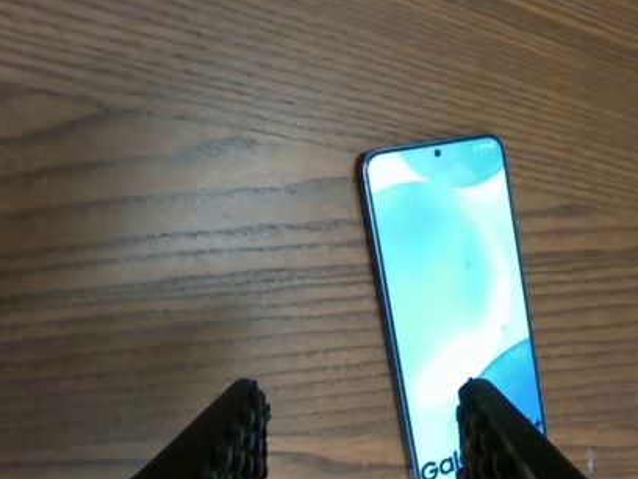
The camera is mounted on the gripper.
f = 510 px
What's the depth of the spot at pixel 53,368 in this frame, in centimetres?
18.4 cm.

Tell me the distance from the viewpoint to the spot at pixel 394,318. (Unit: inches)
8.7 in.

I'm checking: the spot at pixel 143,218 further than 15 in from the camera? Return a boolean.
False

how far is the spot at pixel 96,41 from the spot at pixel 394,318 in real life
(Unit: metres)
0.160 m.

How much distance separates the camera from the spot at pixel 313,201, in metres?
0.216 m.

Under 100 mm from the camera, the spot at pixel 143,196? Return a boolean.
False

